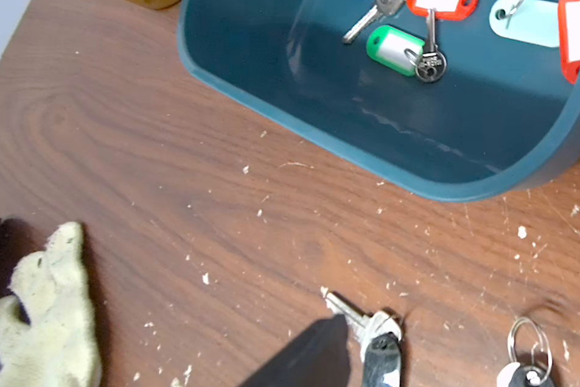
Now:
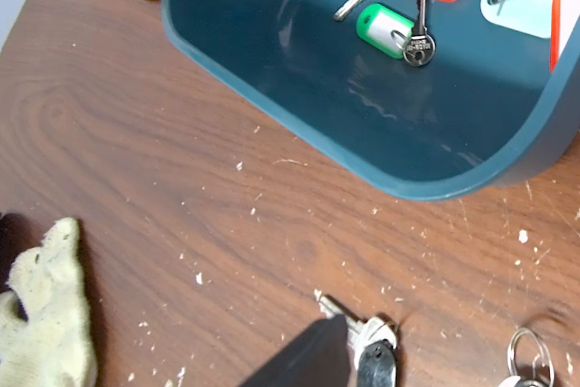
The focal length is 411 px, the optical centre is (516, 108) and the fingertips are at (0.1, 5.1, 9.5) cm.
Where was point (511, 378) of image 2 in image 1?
[511, 364]
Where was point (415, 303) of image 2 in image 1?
[419, 297]
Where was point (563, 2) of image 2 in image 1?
[564, 15]
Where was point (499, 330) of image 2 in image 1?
[499, 320]
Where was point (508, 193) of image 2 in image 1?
[509, 192]
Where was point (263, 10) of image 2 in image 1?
[271, 36]
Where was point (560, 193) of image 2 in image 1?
[557, 191]
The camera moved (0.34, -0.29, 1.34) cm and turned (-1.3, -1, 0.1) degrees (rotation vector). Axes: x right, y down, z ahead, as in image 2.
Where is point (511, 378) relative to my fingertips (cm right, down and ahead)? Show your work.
Same point in image 1: (511, 364)
Lens distortion: small
With the camera's turn undone = (511, 364) rotated by (1.3, 1, -0.1) degrees = (519, 351)
Shift in y = 351 − 378 = -27 px
Pixels from centre = 351 − 108 = 243 px
Depth = (focal length × move down − pixels from centre × move ahead) / shift = (411 × (-0.29) − 243 × 1.34) / (-27) = (-119.19 − 325.62) / (-27) = -444.81 / (-27) = 16.5 cm
Right of the camera ≈ -0.2 cm
Down from the camera ≈ 10.1 cm
Offset = (right, down, depth) − fingertips = (-0.2, 10.1, 16.5) − (0.1, 5.1, 9.5) = (-0.3, 5.0, 7.0) cm
Is that point where the fingertips would close? no
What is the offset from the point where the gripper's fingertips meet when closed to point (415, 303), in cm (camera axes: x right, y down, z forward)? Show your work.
Same point in image 1: (419, 297)
Lens distortion: small
With the camera's turn undone = (419, 297) rotated by (1.3, 1, -0.1) degrees = (428, 285)
Shift in y = 285 − 303 = -18 px
Pixels from centre = 285 − 108 = 177 px
Depth = (focal length × move down − pixels from centre × move ahead) / shift = (411 × (-0.29) − 177 × 1.34) / (-18) = (-119.19 − 237.18) / (-18) = -356.37 / (-18) = 19.8 cm
Right of the camera ≈ -4.9 cm
Down from the camera ≈ 8.8 cm
Offset = (right, down, depth) − fingertips = (-4.9, 8.8, 19.8) − (0.1, 5.1, 9.5) = (-5.0, 3.7, 10.3) cm
Is that point where the fingertips would close? no
